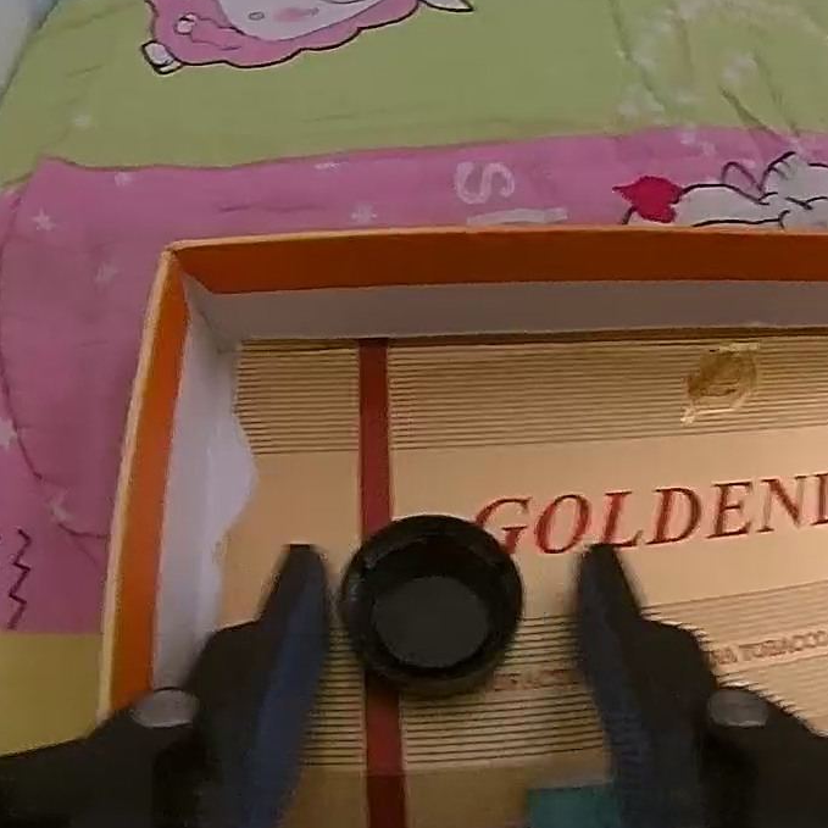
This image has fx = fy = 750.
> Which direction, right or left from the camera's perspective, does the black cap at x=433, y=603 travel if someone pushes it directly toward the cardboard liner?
right
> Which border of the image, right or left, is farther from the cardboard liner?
left
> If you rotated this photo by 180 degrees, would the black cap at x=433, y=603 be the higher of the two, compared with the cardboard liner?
yes
